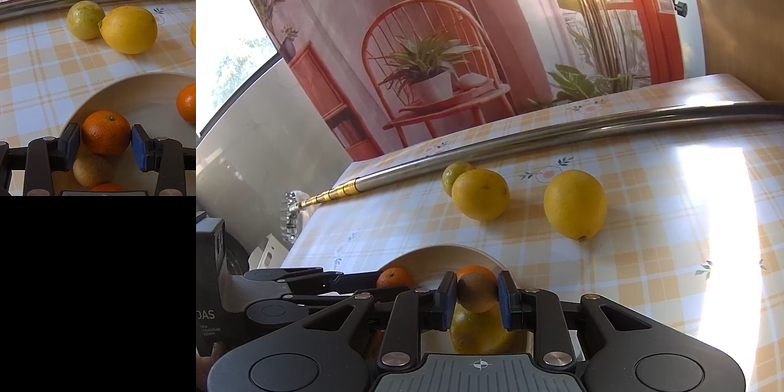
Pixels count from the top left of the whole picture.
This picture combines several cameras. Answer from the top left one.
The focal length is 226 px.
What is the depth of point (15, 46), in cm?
25.7
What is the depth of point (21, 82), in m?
0.22
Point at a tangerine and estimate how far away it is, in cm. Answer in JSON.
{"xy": [105, 128], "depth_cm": 15.2}
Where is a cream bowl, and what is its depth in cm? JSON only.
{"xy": [138, 89], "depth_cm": 20.2}
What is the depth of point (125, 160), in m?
0.17
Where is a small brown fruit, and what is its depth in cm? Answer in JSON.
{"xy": [91, 170], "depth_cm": 14.2}
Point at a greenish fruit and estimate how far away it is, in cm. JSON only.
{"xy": [85, 20], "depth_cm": 25.1}
